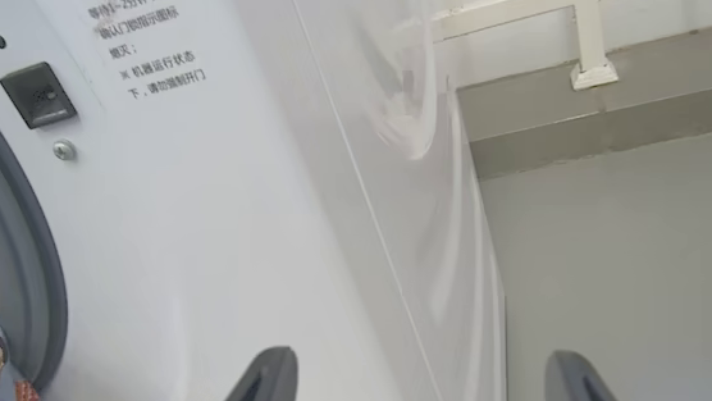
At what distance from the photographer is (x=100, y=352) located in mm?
281

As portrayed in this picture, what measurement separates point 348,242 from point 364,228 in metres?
0.02

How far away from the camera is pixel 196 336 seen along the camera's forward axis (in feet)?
0.81

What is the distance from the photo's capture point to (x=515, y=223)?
746mm

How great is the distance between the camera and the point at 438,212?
380 mm

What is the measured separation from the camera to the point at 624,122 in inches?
30.07

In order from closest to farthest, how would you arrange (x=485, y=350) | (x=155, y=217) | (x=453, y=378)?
(x=155, y=217)
(x=453, y=378)
(x=485, y=350)

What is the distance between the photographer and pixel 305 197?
20.2 centimetres

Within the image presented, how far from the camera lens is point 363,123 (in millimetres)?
261

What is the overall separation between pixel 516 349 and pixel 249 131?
1.534ft

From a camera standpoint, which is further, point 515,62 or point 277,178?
point 515,62

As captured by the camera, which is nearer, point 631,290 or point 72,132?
point 72,132

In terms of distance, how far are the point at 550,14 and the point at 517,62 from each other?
75mm

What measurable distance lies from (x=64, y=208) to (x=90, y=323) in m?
0.06

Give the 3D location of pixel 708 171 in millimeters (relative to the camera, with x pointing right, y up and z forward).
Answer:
(404, 34, 696)

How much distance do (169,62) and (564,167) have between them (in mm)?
702

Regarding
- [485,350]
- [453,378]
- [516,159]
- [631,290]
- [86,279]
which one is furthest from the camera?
[516,159]

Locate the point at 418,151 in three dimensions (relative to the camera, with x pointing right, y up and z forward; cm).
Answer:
(3.5, 2.6, 34.9)

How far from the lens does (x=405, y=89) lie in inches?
13.85

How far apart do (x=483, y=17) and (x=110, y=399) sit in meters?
0.65

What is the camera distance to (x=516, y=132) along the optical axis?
0.79 m

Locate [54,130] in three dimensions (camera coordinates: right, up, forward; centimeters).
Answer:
(-10.3, 2.4, 22.5)

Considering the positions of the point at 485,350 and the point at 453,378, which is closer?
the point at 453,378
